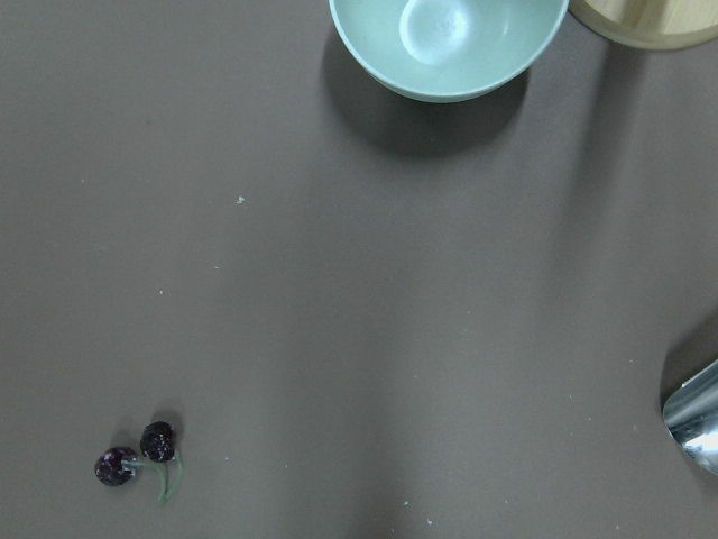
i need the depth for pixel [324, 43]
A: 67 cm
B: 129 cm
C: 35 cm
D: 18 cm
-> C
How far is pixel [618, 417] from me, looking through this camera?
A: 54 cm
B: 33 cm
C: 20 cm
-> B
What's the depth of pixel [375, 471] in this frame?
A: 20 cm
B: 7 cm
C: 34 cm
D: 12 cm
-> C
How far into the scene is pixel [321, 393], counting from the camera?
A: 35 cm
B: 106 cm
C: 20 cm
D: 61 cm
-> A
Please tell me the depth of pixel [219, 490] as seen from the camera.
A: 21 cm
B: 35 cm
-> B
